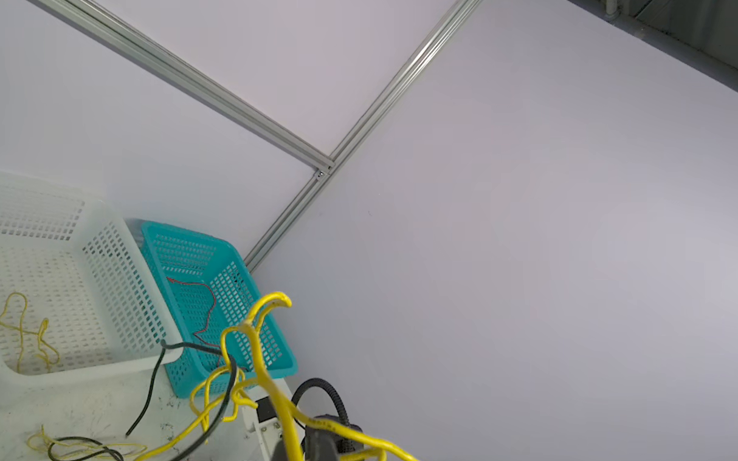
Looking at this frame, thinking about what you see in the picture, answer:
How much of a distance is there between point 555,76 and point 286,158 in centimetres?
56.9

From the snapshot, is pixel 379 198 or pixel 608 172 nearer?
pixel 608 172

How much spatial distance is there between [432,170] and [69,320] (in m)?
0.75

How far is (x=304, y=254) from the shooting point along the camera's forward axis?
1.06m

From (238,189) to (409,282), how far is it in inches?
16.97

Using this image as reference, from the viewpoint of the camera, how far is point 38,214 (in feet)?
2.02

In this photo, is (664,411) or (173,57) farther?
(664,411)

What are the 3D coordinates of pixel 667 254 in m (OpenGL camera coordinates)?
(0.472, -0.036, -0.750)

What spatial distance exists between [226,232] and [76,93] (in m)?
0.48

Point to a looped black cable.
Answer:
(149,396)

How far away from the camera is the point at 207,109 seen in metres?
0.72

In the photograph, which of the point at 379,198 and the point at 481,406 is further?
the point at 379,198

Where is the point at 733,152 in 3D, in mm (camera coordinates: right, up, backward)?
(553, 114, -734)

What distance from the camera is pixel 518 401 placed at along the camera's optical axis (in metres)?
0.81

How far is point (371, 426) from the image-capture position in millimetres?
915

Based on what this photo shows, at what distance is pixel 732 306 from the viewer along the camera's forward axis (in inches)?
27.89

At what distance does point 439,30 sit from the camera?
95.9cm

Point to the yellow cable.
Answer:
(268, 384)

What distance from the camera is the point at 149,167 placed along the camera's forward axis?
0.72m
